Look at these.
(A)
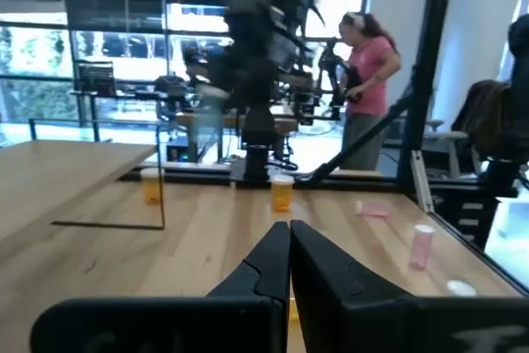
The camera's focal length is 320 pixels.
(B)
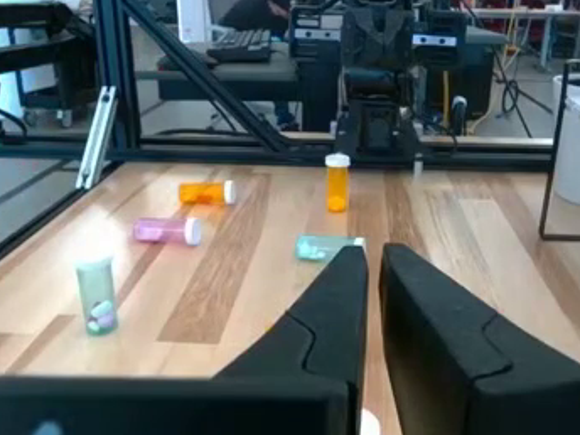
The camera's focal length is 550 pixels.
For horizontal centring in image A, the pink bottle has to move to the left.
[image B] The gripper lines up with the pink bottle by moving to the left.
